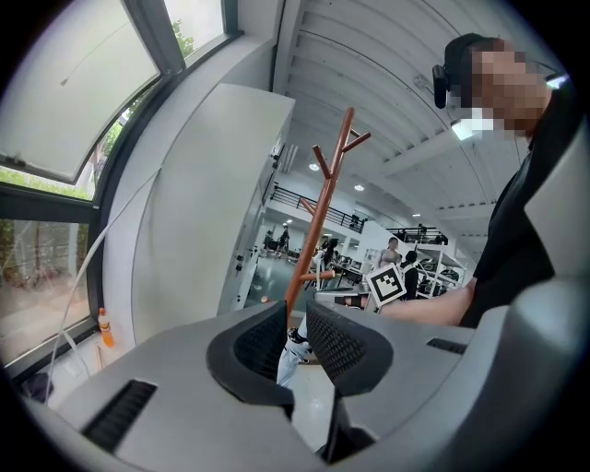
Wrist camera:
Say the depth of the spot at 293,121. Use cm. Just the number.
182.9
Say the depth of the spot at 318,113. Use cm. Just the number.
156.2
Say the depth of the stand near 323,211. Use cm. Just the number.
37.3
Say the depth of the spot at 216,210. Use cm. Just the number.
46.1
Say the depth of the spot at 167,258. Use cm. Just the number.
42.2
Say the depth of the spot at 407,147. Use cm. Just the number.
148.5
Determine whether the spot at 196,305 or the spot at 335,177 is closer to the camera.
spot at 335,177
